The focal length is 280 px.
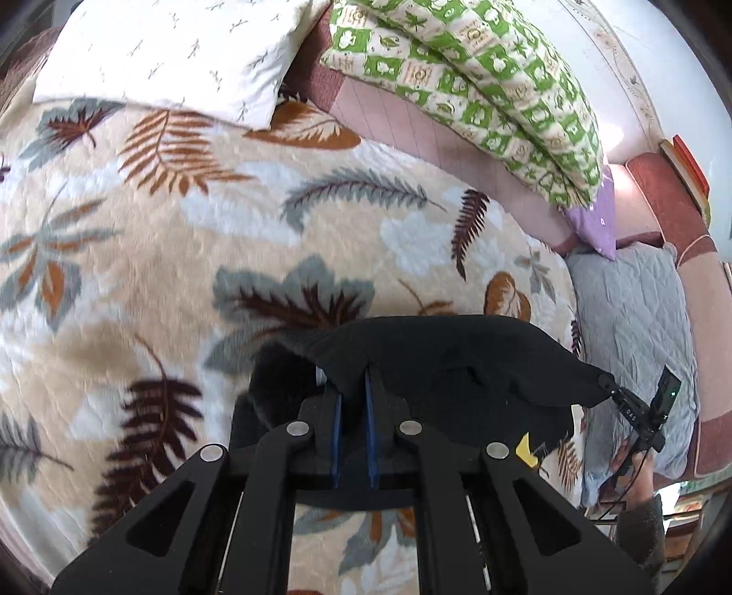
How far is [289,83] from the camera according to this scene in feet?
1.02

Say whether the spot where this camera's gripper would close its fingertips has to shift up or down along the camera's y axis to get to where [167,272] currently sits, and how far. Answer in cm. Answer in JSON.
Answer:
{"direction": "up", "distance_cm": 5.8}

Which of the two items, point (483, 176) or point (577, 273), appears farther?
point (577, 273)

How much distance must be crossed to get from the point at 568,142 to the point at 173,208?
47.5cm

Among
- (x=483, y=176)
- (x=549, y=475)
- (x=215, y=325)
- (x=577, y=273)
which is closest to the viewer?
(x=215, y=325)

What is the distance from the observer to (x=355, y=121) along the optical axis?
0.38 m

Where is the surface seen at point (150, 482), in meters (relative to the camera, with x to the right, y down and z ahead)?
(-0.144, 0.130, 0.131)

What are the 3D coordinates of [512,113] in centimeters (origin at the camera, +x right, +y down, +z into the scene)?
(20.2, -23.6, 25.5)

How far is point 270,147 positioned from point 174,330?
236 mm

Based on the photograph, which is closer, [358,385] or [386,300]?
[358,385]

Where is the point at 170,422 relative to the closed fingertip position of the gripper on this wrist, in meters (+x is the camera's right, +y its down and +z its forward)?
(-0.130, 0.053, 0.027)

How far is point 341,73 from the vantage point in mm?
305

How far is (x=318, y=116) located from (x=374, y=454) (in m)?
0.41

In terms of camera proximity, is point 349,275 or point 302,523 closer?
point 302,523

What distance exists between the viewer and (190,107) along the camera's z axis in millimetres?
223

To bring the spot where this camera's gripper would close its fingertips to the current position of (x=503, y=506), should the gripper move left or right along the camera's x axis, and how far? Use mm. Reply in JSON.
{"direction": "right", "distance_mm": 35}

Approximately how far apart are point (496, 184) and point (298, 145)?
1.206 feet

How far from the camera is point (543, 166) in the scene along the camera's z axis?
0.34m

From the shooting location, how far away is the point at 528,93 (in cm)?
21.2

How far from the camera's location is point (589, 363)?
0.47 m

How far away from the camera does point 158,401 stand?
0.16m

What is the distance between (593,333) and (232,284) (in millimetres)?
727

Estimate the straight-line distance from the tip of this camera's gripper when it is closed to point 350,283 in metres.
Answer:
0.16

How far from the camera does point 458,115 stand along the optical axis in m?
0.30

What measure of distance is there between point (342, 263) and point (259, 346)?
11.8 cm

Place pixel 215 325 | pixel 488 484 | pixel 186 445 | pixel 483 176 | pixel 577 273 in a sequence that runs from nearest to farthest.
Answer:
pixel 488 484, pixel 186 445, pixel 215 325, pixel 483 176, pixel 577 273

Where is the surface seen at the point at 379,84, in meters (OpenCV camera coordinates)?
(0.036, -0.291, 0.297)
